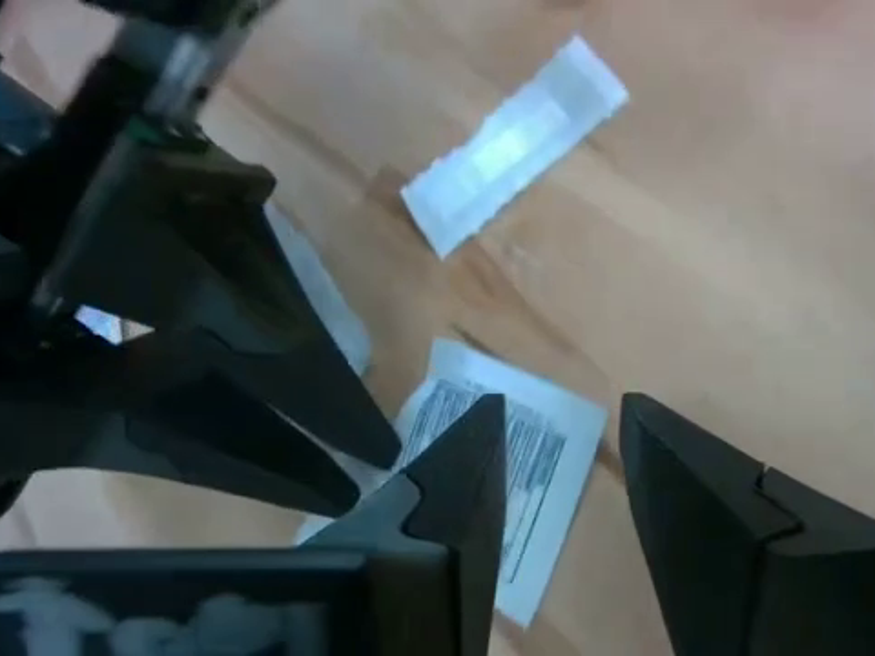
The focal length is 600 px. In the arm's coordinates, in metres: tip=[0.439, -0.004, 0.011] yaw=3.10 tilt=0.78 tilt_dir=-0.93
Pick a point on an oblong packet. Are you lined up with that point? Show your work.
Oblong packet: at (514, 135)
Going straight down, the gripper lands at: (615, 431)
Gap right in the image ≈ -0.024 m
Gap up in the image ≈ 0.073 m
Image right, in the arm's axes = (cos(yaw), sin(yaw)) = (cos(3.10), sin(3.10)) = (-0.999, 0.042)
Image up, in the arm's axes = (-sin(yaw), cos(yaw)) = (-0.042, -0.999)
Move = gap right * image right + gap up * image up = -0.024 * (-0.999, 0.042) + 0.073 * (-0.042, -0.999) = (0.021, -0.074) m
New position = tip + move = (0.439, -0.004) + (0.021, -0.074) = (0.460, -0.078) m
Length of the move = sqrt(0.021^2 + (-0.074)^2) = 0.077 m
Lined up (within 0.02 m)? 0.077 >= 0.02, so no
